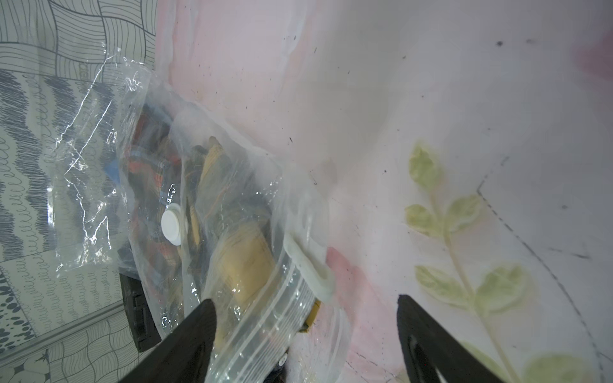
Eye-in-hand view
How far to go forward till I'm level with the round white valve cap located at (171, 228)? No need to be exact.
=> 18cm
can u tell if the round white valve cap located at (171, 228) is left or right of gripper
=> left
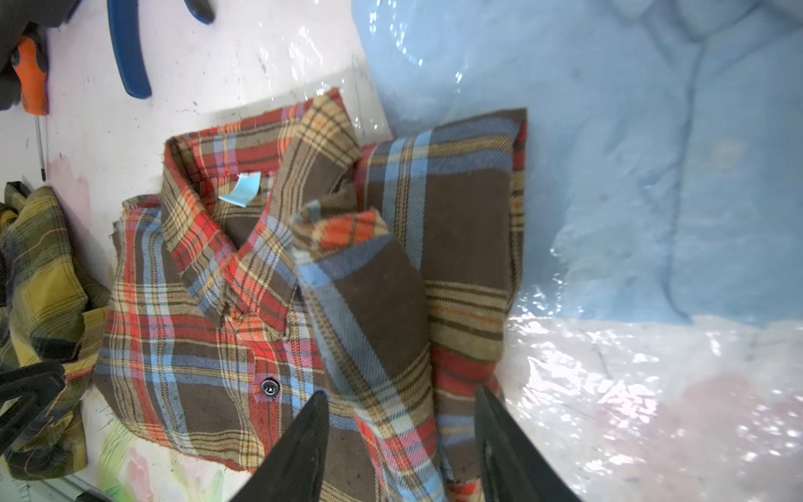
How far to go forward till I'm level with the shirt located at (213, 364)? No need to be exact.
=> 9cm
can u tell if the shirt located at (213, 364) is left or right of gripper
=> left
